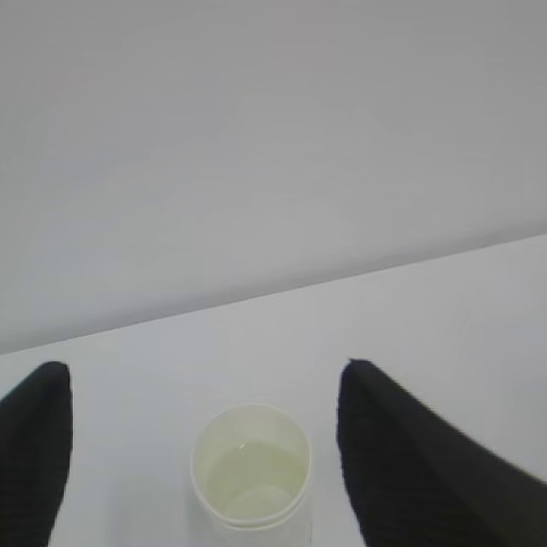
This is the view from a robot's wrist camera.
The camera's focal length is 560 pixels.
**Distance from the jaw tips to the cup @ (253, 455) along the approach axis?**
about 17.6 centimetres

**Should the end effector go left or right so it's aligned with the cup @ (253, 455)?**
right

